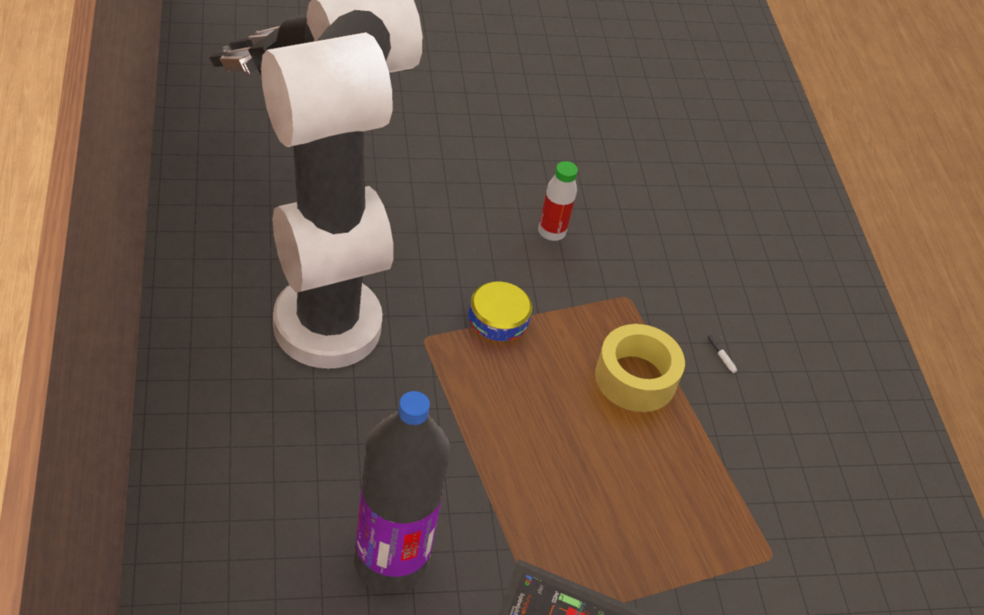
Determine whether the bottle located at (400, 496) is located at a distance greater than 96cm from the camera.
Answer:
yes
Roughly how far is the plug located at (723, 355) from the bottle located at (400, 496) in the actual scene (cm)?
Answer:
roughly 63cm
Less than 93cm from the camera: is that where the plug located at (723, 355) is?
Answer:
no
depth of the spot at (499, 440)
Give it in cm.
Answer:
Looks like 165cm.
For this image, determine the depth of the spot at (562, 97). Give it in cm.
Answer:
It's 212cm away.
